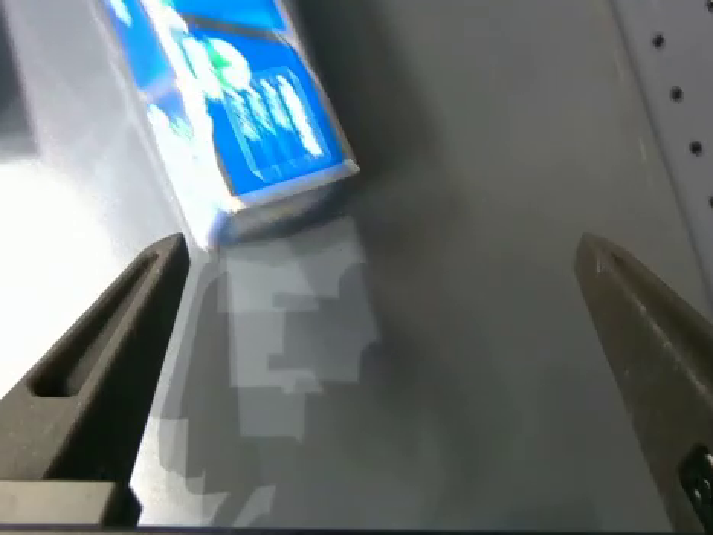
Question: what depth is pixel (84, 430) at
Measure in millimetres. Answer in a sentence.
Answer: Along the camera's viewing axis, pixel (84, 430) is 73 millimetres out.

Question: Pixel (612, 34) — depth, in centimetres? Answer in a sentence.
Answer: Pixel (612, 34) lies at roughly 25.0 centimetres from the camera.

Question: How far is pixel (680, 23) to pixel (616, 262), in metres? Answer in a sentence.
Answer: Between pixel (680, 23) and pixel (616, 262), the distance is 0.178 metres.

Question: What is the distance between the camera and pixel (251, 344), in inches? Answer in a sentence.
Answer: From the lens, pixel (251, 344) is about 6.3 inches away.

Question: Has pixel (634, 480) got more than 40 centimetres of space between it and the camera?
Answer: nope

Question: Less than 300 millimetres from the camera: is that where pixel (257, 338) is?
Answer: yep

